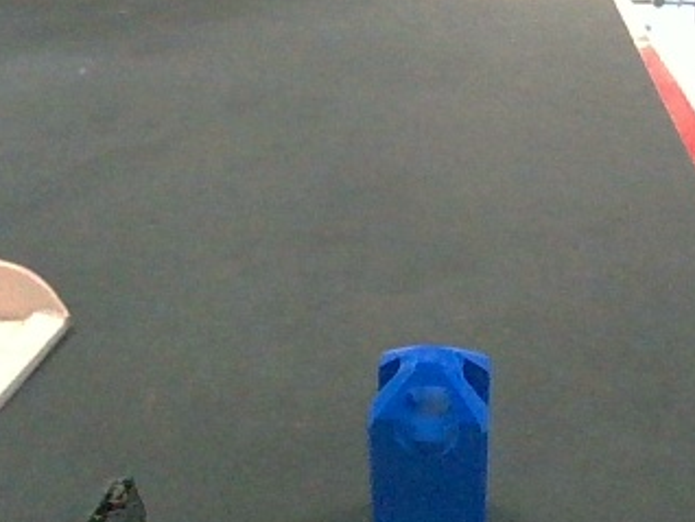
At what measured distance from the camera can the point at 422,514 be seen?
329 millimetres

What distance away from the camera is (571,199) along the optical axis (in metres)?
0.69

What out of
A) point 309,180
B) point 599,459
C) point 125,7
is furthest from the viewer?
point 125,7

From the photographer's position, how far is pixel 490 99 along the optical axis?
36.05 inches

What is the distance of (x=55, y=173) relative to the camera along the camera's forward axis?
0.76 meters

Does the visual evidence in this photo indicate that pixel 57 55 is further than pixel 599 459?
Yes

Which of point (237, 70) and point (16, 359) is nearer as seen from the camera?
point (16, 359)

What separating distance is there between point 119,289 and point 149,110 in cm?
36.8

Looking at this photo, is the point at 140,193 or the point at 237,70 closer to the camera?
the point at 140,193

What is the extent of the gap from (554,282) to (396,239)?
0.13 meters

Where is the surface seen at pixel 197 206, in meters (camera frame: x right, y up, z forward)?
(-0.114, 0.041, 0.696)

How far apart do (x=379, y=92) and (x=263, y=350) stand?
0.50m

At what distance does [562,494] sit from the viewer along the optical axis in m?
0.38

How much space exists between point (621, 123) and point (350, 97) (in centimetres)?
28.0

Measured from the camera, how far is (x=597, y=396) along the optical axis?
0.45m

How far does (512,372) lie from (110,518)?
0.40m

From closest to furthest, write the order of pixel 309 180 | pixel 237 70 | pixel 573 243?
pixel 573 243, pixel 309 180, pixel 237 70

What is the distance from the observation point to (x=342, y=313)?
54.0cm

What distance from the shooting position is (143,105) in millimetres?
917

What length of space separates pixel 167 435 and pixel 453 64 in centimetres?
69.7

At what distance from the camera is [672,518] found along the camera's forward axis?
36.5 centimetres

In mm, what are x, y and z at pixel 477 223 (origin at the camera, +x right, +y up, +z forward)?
(98, 27, 650)

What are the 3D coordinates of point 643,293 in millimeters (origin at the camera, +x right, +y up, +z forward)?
(191, -21, 545)
